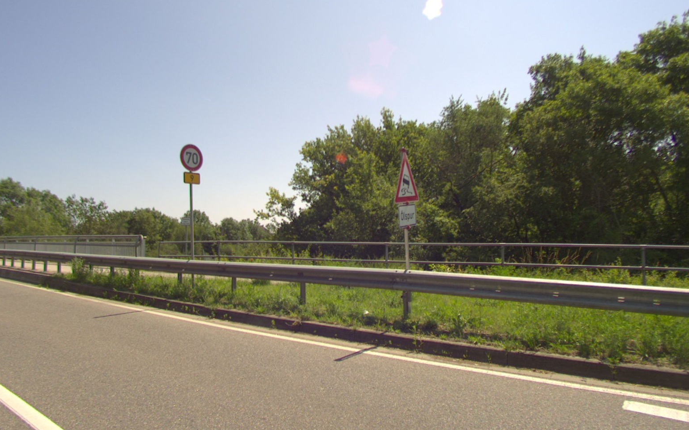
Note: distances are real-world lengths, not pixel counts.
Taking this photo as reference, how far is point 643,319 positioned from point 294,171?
2914 centimetres

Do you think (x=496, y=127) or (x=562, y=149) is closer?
(x=562, y=149)

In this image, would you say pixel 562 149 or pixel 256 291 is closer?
pixel 256 291

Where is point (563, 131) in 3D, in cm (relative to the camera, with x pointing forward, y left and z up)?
(2100, -982, 364)

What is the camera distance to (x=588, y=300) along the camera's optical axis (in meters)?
5.47

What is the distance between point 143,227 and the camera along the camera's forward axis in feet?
232

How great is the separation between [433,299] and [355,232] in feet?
46.3

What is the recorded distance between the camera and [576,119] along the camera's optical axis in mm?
20437

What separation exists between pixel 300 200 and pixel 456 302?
2217cm

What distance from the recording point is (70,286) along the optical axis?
11.8 meters

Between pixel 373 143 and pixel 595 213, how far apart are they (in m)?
14.6

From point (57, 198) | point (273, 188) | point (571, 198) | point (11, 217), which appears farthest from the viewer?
point (57, 198)

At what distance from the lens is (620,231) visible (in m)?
17.0

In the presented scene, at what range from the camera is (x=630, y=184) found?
20.0 m

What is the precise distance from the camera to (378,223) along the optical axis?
2041 centimetres

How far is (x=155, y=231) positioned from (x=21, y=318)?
6936 centimetres

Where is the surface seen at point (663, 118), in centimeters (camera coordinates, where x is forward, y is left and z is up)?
(1881, -1259, 373)

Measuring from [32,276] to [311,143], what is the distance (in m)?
21.0

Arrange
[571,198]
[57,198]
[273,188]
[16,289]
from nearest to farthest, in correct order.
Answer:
[16,289] < [571,198] < [273,188] < [57,198]

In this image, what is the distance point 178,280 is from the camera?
38.0 feet

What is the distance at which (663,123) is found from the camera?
62.0 ft

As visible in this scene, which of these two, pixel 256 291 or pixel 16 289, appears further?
pixel 16 289

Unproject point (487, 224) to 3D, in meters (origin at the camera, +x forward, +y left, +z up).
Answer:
(20.49, -6.37, -0.42)
